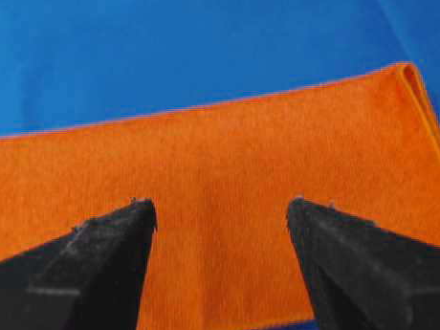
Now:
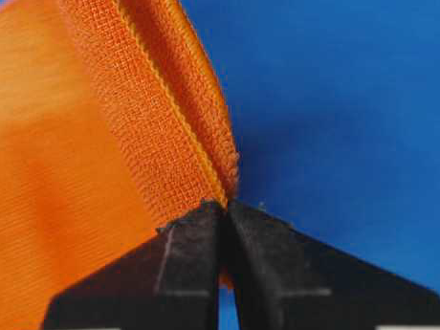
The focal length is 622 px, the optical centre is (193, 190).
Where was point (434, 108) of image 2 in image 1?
out of view
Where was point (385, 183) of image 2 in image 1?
out of view
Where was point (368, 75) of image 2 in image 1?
out of view
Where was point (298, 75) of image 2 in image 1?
out of view
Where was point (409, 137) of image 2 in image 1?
out of view
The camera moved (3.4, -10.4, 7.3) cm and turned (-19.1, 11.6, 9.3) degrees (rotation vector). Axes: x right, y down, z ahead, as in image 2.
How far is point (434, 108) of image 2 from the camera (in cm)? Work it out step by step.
Same point in image 1: out of view, so can't triangulate
Depth ≈ 26.6 cm
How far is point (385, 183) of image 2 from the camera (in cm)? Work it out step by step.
Same point in image 1: out of view, so can't triangulate
Depth ≈ 25.7 cm
